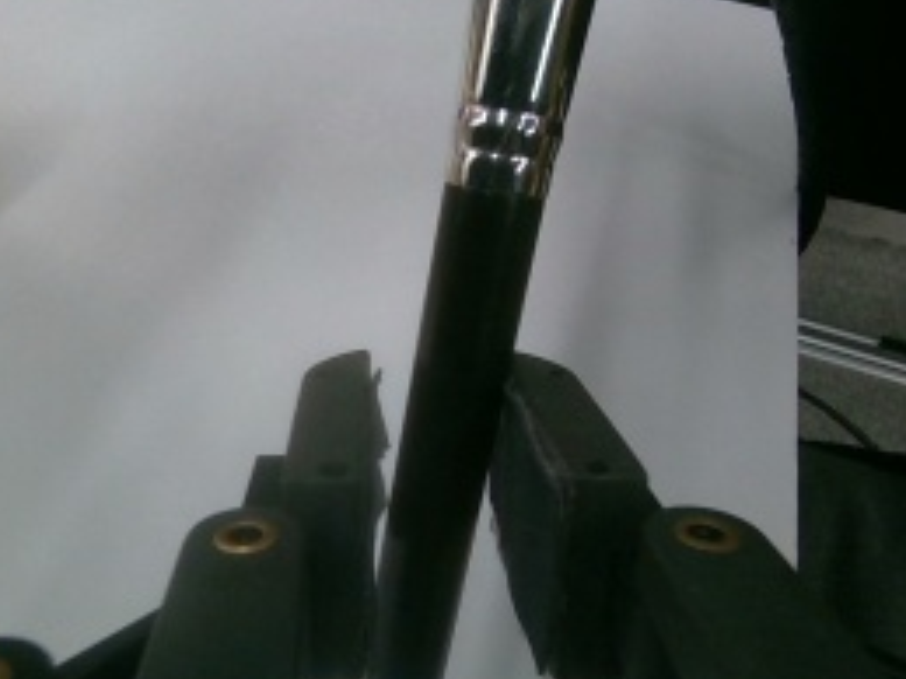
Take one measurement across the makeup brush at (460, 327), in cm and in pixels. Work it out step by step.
Physical size ≈ 1.2 cm
Endpoints: (421, 320), (517, 339)
Size in pixels = √((517 - 421)² + (339 - 320)²) = 98 px
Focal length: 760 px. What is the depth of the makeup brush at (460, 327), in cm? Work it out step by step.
Distance from the camera = focal length × physical size / size in pixels = 760 × 1.2 / 98 = 9.3 cm
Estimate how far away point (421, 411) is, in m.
0.095
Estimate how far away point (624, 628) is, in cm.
7.6
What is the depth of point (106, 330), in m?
0.220
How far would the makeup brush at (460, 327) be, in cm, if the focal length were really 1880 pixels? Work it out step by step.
Distance from the camera = focal length × physical size / size in pixels = 1880 × 1.2 / 98 = 23.0 cm
